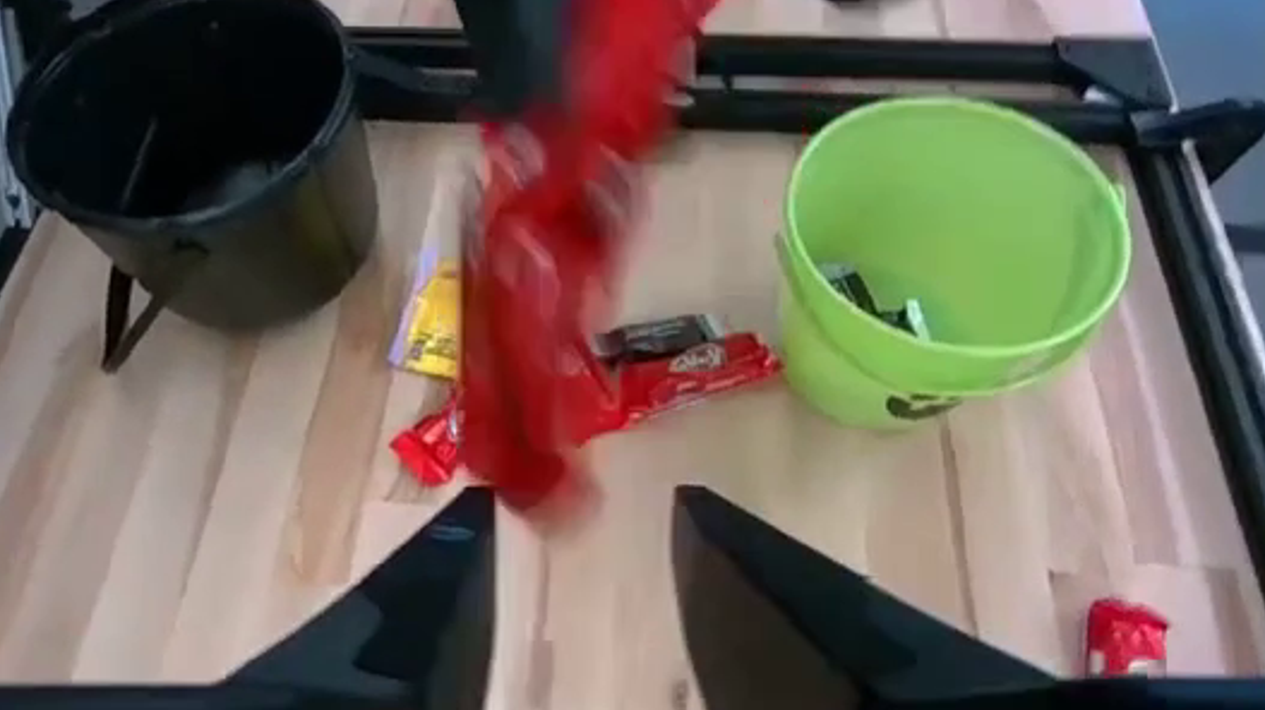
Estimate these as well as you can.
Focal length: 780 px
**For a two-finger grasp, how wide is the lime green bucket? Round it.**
~15 centimeters

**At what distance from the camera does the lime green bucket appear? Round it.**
~43 centimeters

